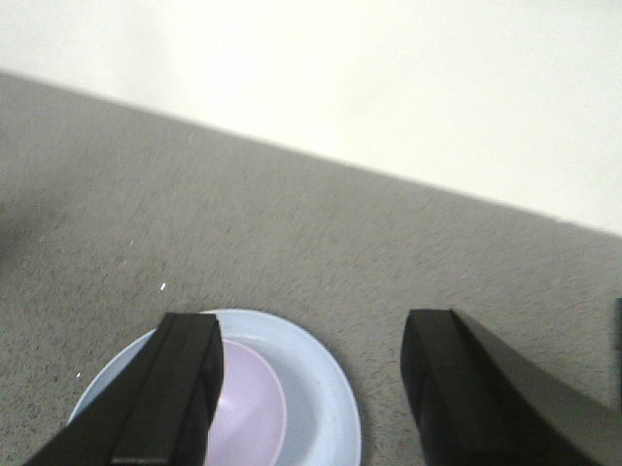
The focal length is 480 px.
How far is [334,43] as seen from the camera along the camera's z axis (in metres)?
0.571

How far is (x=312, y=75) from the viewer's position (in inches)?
24.04

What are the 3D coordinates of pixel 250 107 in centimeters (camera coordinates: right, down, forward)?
(-8.7, -15.7, 68.3)

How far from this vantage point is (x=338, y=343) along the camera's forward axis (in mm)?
461

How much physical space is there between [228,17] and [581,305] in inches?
20.61

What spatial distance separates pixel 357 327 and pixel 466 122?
276 millimetres

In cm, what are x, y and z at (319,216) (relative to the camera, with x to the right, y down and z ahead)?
(1.0, -0.2, 59.3)

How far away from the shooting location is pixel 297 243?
55.8cm

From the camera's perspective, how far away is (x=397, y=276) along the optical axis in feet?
1.721

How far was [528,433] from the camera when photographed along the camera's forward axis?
74mm

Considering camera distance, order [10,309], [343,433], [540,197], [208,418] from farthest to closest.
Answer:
[540,197], [10,309], [343,433], [208,418]

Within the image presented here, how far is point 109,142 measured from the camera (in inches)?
27.62

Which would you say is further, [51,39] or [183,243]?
[51,39]

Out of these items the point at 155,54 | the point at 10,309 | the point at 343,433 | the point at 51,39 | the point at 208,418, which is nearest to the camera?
the point at 208,418

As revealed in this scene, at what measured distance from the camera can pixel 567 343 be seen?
467 millimetres

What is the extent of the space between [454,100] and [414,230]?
6.21 inches

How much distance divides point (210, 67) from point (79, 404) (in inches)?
18.03

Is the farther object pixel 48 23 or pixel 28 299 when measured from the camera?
pixel 48 23

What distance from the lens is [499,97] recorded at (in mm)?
536

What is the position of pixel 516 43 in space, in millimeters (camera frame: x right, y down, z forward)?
(209, -179, 495)

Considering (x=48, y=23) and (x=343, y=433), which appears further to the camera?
(x=48, y=23)

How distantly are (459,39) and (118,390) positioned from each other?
0.519 metres
